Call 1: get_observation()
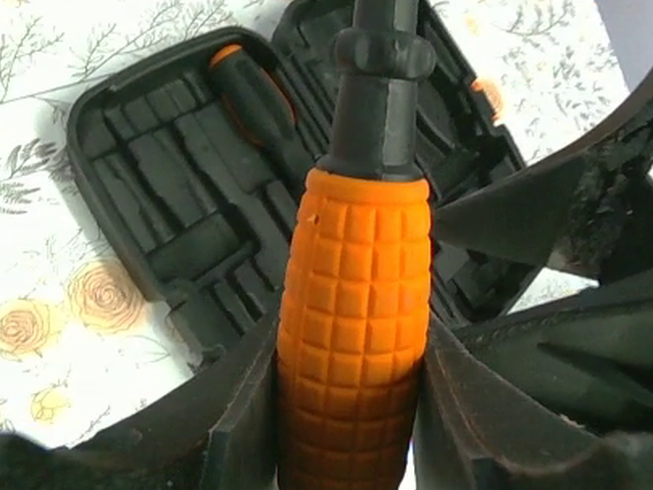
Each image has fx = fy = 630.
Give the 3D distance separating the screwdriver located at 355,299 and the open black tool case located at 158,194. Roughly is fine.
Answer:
about 24 centimetres
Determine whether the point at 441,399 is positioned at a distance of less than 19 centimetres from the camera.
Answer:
yes
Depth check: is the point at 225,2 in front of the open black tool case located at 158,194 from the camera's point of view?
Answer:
no
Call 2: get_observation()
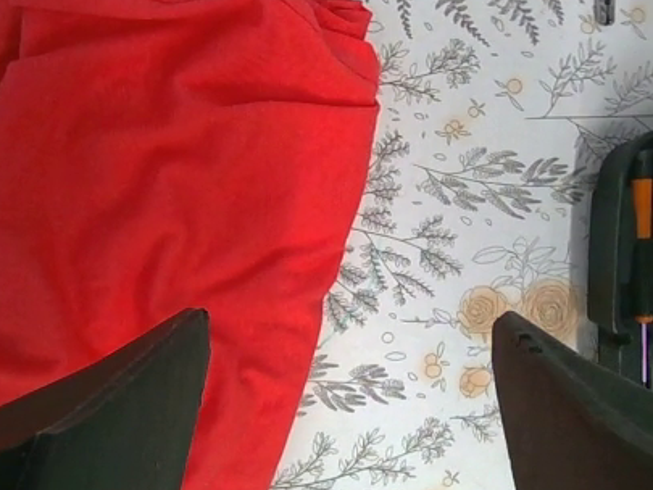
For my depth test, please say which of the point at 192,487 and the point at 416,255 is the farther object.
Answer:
the point at 416,255
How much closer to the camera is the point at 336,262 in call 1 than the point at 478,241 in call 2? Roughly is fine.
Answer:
23 centimetres
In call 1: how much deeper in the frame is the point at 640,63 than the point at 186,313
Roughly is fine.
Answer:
about 38 centimetres
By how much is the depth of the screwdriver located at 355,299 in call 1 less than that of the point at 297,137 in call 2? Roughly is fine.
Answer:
17 centimetres
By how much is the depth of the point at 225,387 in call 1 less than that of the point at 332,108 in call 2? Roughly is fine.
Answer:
18 centimetres
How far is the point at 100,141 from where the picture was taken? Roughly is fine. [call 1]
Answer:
about 33 centimetres
